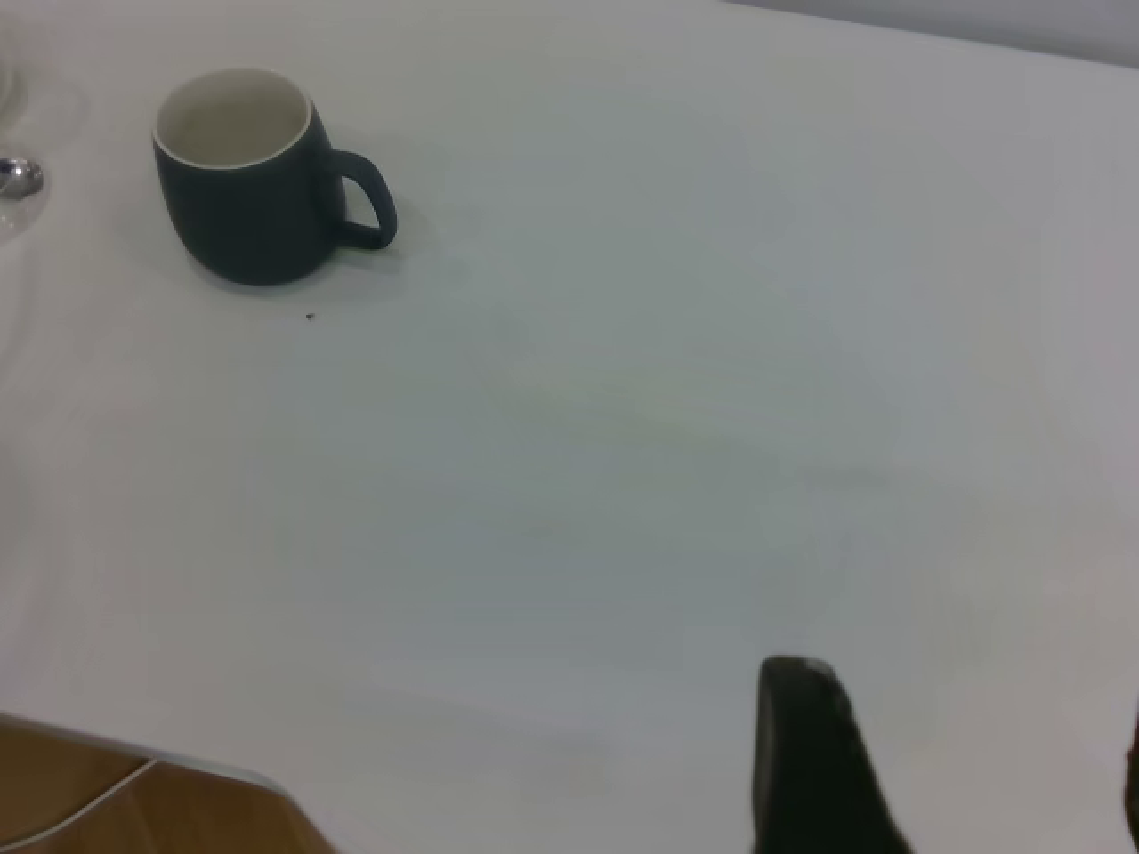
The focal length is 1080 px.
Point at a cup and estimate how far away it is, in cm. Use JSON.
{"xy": [242, 178], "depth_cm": 52.8}
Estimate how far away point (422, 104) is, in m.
0.665
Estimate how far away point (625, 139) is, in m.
0.647
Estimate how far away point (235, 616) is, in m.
0.493
